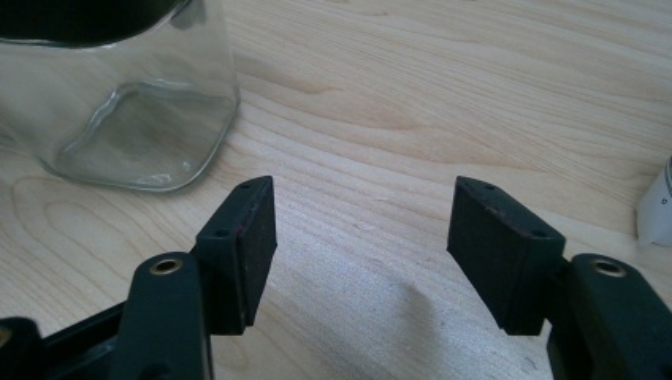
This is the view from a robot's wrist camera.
Query: distance from camera to pixel x=509, y=322, in cm? Just the number.
Result: 7.5
Query: Camera-to-pixel x=487, y=87 range, in cm? Just the number.
Result: 19.4
Query: Which is at a greater distance from the camera, pixel x=622, y=151 or pixel x=425, y=303?
Result: pixel x=622, y=151
Query: What's the z-distance of pixel x=290, y=268 from the camera, in cm? Just the number.
Result: 12.2
Query: Of pixel x=181, y=48 and pixel x=438, y=239, is the latter farther from the camera? Yes or no?
Result: no
